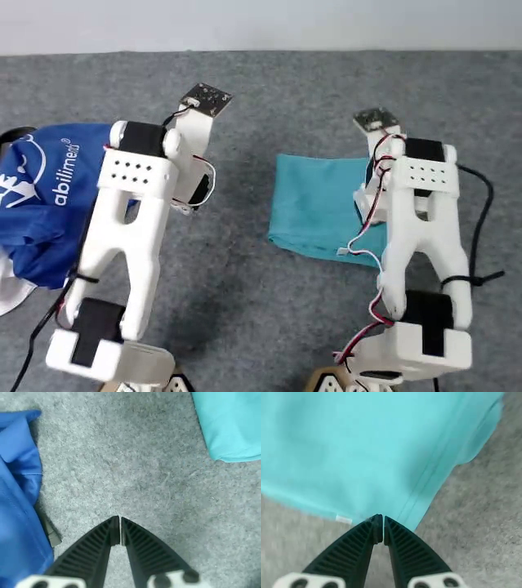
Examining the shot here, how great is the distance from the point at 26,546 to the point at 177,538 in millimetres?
181

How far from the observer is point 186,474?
0.218 metres

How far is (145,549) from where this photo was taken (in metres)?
0.096

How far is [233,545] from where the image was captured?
0.244 meters

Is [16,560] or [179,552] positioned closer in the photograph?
[16,560]

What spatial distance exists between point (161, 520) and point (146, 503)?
1.17 inches

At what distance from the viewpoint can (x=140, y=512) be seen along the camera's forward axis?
0.765 ft

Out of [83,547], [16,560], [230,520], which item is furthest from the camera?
[230,520]

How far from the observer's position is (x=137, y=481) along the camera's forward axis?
22.2 centimetres

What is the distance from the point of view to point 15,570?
0.198m

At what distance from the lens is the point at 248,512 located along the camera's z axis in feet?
0.755

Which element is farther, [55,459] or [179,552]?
[179,552]

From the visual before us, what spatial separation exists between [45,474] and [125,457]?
0.098 meters

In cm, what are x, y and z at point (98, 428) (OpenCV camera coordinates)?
(-3.4, -6.9, 20.6)

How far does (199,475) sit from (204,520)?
0.059m

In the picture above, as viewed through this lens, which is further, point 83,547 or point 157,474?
point 157,474

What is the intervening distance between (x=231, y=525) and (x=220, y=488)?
54 millimetres

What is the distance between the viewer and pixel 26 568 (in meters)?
0.204

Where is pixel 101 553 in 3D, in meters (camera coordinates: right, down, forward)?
(-0.015, 0.032, 0.095)

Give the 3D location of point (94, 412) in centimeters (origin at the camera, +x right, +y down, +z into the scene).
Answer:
(-3.9, -8.5, 20.1)

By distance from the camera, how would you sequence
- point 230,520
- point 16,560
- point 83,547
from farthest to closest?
point 230,520 → point 16,560 → point 83,547

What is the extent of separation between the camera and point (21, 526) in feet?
0.650

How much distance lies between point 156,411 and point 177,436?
0.117 ft
